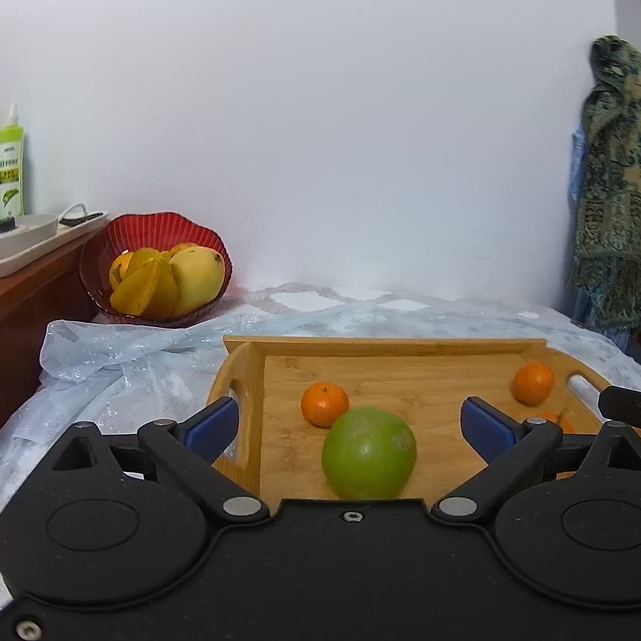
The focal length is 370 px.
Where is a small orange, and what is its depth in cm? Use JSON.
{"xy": [325, 405], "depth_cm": 26.7}
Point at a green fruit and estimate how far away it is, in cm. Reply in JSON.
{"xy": [369, 454], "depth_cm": 19.3}
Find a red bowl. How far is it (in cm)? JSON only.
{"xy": [157, 231], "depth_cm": 50.9}
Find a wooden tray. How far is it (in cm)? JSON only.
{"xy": [384, 341], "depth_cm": 38.7}
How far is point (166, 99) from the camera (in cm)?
48.3
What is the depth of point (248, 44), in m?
0.473
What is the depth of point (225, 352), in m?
0.365
